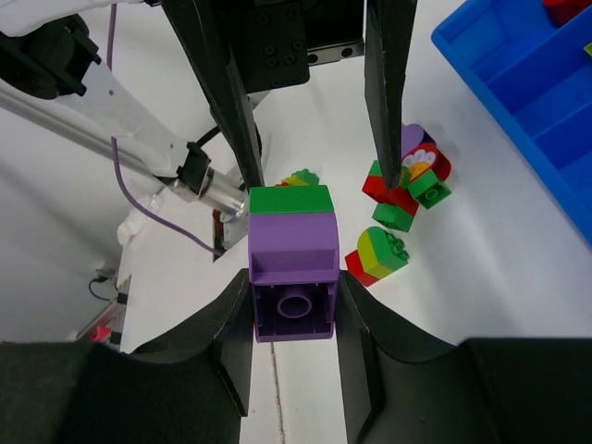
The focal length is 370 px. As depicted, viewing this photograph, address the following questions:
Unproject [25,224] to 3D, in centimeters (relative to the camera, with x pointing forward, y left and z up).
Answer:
(116.8, 90.1, 0.7)

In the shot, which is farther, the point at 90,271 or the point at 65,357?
the point at 90,271

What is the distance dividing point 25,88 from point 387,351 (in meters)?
0.49

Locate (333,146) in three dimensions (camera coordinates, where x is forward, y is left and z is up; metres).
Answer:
(0.569, -0.048, 0.124)

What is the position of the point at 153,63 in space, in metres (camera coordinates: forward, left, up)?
(0.821, 0.340, 0.371)

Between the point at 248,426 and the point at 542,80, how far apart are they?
1.675 feet

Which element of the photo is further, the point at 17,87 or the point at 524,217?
the point at 17,87

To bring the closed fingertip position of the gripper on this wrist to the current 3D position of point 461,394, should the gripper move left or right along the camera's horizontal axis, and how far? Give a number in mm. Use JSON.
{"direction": "right", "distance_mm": 21}

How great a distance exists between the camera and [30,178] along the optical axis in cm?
104.6

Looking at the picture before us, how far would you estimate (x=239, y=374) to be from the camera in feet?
0.32

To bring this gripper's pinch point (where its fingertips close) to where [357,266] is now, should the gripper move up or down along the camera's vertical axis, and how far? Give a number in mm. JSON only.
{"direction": "down", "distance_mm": 23}

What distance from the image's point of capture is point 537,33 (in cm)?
37.8

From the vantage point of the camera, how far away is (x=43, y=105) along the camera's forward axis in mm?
753

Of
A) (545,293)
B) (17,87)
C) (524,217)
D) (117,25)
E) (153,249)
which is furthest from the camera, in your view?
(153,249)

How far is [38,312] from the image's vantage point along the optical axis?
1.52m

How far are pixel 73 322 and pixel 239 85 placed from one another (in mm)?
1840

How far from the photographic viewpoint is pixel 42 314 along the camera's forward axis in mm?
1539

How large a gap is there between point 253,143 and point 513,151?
0.30 metres

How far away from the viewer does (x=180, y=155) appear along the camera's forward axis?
0.58 metres

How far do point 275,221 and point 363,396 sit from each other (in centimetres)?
6.5

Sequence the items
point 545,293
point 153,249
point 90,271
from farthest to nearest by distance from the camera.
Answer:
1. point 90,271
2. point 153,249
3. point 545,293

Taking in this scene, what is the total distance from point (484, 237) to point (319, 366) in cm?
23.3

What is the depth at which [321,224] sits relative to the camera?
0.13 meters

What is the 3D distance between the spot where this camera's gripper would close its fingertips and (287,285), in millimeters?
12

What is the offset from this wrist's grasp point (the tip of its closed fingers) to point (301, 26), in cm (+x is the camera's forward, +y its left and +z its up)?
(3.1, -0.2, 12.1)

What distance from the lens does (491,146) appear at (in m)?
0.38

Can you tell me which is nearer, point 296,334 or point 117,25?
point 296,334
